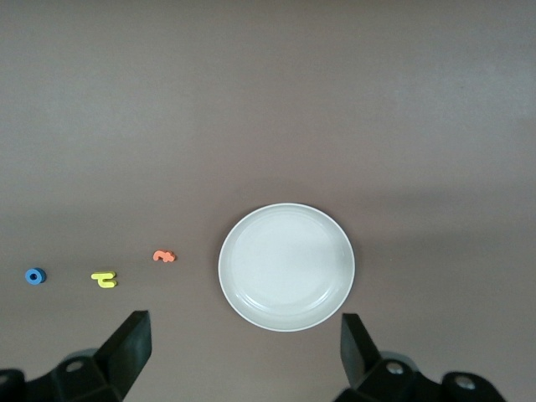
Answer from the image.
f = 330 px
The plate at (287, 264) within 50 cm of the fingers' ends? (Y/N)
Y.
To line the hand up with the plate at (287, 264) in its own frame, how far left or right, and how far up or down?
Right by 4.0 cm, down by 7.1 cm.
